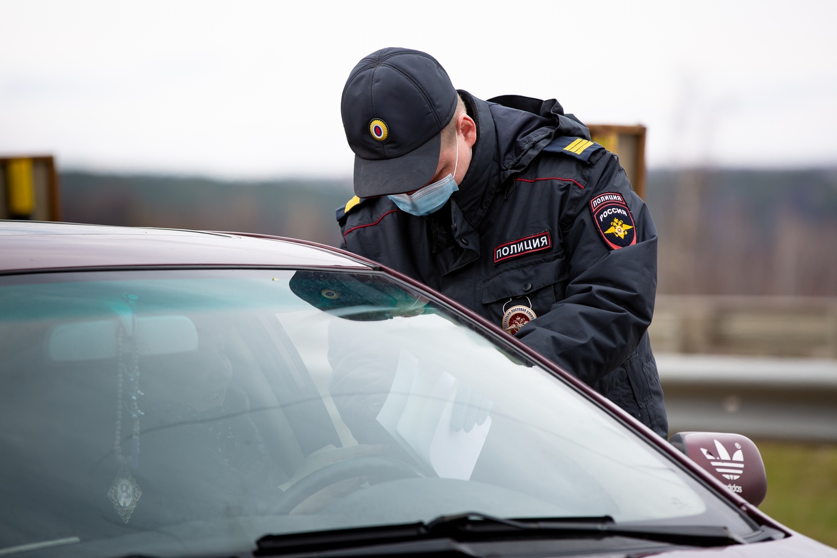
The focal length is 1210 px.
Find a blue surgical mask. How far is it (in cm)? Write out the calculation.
Pixel: (429, 194)
Endpoints: (402, 210), (459, 163)
Apparent size = sqrt((459 - 402)**2 + (210 - 163)**2) = 74 px
Actual size ~ 13.6 cm
Depth = focal length * actual size / apparent size = 1210 * 13.6 / 74 = 222.4 cm
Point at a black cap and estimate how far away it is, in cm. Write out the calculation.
Pixel: (395, 119)
Endpoints: (385, 194), (407, 48)
Apparent size = sqrt((407 - 385)**2 + (194 - 48)**2) = 148 px
Actual size ~ 26.4 cm
Depth = focal length * actual size / apparent size = 1210 * 26.4 / 148 = 215.8 cm
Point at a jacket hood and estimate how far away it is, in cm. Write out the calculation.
Pixel: (508, 143)
Endpoints: (454, 202), (548, 100)
Apparent size = sqrt((548 - 454)**2 + (202 - 100)**2) = 139 px
Actual size ~ 25.7 cm
Depth = focal length * actual size / apparent size = 1210 * 25.7 / 139 = 223.7 cm
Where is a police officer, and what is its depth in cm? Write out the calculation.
Pixel: (505, 218)
Endpoints: (350, 74), (666, 417)
Apparent size = sqrt((666 - 350)**2 + (417 - 74)**2) = 466 px
Actual size ~ 83.9 cm
Depth = focal length * actual size / apparent size = 1210 * 83.9 / 466 = 217.9 cm
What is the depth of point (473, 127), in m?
2.231
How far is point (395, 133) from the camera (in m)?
2.164
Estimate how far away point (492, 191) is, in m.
2.235
